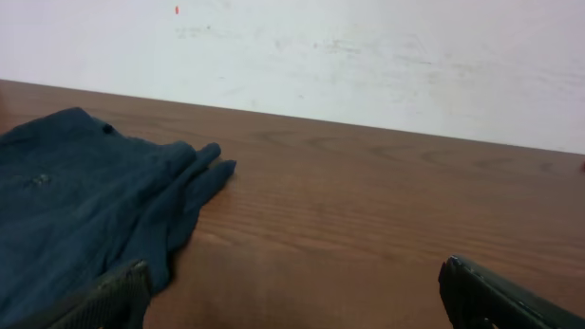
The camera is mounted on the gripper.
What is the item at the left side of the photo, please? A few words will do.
A dark blue piece of cloth
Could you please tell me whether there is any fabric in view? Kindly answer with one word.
Yes
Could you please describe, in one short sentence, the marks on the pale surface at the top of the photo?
It has a few small specks and faint smudges on it.
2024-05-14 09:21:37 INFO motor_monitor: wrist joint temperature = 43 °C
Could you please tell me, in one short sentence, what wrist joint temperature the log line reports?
The log line reports a wrist joint temperature of 43 °C.
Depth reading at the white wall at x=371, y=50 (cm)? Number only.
53.1
